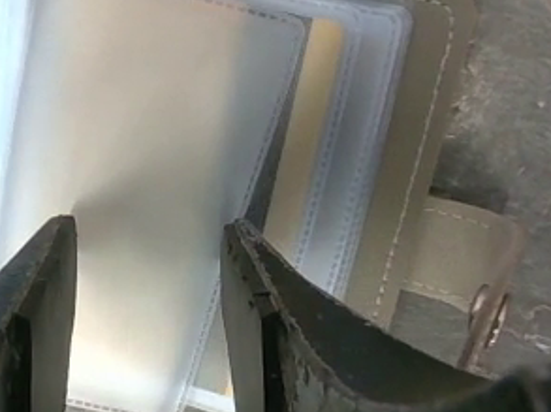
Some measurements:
(1) Check whether the distance from the camera to the point at (21, 313) exceeds 3 inches. Reply YES or NO.
Solution: YES.
(2) Depth check: which is nearer the camera, the point at (217, 98) or the point at (388, 324)?
Solution: The point at (217, 98).
(3) Estimate the distance from the camera to the point at (437, 301). In inches, please.
Solution: Approximately 6.5 inches.
(4) What distance separates the point at (89, 262) from the camera? In inches, please.
Solution: Approximately 6.3 inches.
(5) Estimate depth: the point at (125, 339). In inches, please.
Solution: Approximately 6.5 inches.
